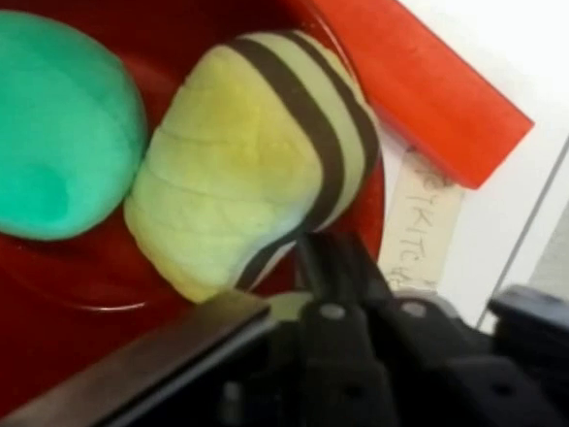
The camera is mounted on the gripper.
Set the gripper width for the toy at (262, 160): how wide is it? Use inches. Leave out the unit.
1.8

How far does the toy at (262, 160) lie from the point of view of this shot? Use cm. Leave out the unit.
16.0

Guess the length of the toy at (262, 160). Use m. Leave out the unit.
0.075

